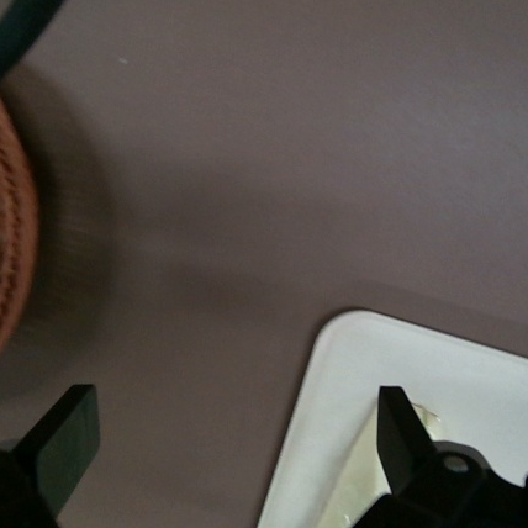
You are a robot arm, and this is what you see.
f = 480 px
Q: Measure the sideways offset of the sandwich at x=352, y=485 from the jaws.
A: right: 71 millimetres
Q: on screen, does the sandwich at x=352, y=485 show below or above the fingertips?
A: below
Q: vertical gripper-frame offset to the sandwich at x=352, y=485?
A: down: 170 millimetres
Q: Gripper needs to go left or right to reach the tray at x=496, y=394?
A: right
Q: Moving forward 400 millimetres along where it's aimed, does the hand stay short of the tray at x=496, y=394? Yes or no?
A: no
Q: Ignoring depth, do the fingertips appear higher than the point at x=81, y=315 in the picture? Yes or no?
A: no
